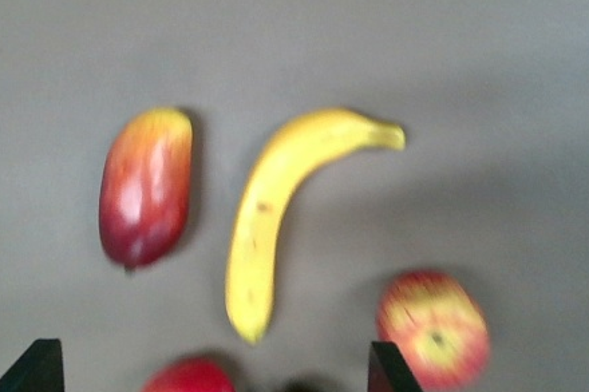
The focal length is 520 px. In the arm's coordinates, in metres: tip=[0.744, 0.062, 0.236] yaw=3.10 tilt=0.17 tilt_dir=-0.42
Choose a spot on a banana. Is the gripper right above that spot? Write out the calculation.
Banana: pixel (277, 221)
Spot straight below the gripper: (283, 243)
Gap right in the image ≈ -0.001 m
Gap up in the image ≈ 0.021 m
Image right, in the arm's axes = (cos(yaw), sin(yaw)) = (cos(3.10), sin(3.10)) = (-0.999, 0.042)
Image up, in the arm's axes = (-sin(yaw), cos(yaw)) = (-0.042, -0.999)
Move = gap right * image right + gap up * image up = -0.001 * (-0.999, 0.042) + 0.021 * (-0.042, -0.999) = (0.000, -0.021) m
Goal = tip + move = (0.744, 0.062) + (0.000, -0.021) = (0.744, 0.041) m
Distance to move = sqrt(0.000^2 + (-0.021)^2) = 0.021 m
Lined up (within 0.02 m)? 0.021 >= 0.02, so no
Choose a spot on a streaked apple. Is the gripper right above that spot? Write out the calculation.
Streaked apple: pixel (434, 331)
Spot straight below the gripper: (283, 243)
Gap right in the image ≈ 0.100 m
Gap up in the image ≈ -0.045 m
Image right, in the arm's axes = (cos(yaw), sin(yaw)) = (cos(3.10), sin(3.10)) = (-0.999, 0.042)
Image up, in the arm's axes = (-sin(yaw), cos(yaw)) = (-0.042, -0.999)
Move = gap right * image right + gap up * image up = 0.100 * (-0.999, 0.042) + (-0.045) * (-0.042, -0.999) = (-0.098, 0.049) m
Goal = tip + move = (0.744, 0.062) + (-0.098, 0.049) = (0.646, 0.111) m
Distance to move = sqrt((-0.098)^2 + 0.049^2) = 0.110 m
Lined up (within 0.02 m)? 0.110 >= 0.02, so no
